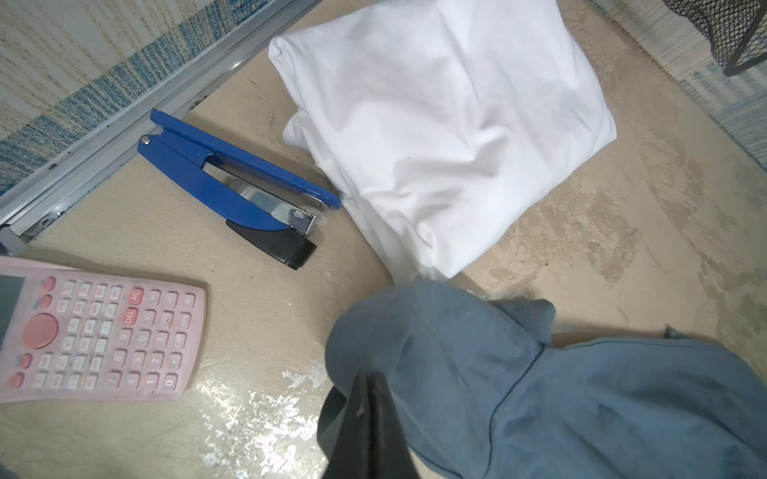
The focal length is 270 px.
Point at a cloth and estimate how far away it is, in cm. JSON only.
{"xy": [643, 408], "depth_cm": 25.2}
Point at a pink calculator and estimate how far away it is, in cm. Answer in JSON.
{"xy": [100, 336], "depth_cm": 18.2}
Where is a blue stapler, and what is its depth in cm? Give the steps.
Position in the image: (198, 160)
Endpoints: (148, 135), (309, 229)
Apparent span = √((309 − 148)² + (229 − 135)²) = 186 px
Physical span ≈ 13.4 cm
Distance = focal length × physical span / apparent span = 270 × 13.4 / 186 = 19.5 cm
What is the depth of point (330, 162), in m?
0.207
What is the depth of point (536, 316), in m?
0.249
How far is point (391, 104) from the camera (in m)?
0.204
